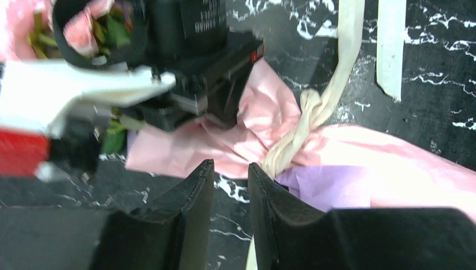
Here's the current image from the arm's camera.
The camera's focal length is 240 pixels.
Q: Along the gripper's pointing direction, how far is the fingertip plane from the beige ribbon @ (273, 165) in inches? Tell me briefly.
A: Close to 1.0 inches.
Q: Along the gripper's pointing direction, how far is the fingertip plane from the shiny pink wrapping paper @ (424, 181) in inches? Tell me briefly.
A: Close to 0.2 inches.
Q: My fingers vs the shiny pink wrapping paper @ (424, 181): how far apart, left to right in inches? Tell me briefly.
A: About 5.6 inches to the right, I think.
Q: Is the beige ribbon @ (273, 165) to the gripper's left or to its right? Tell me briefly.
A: Right, no doubt.
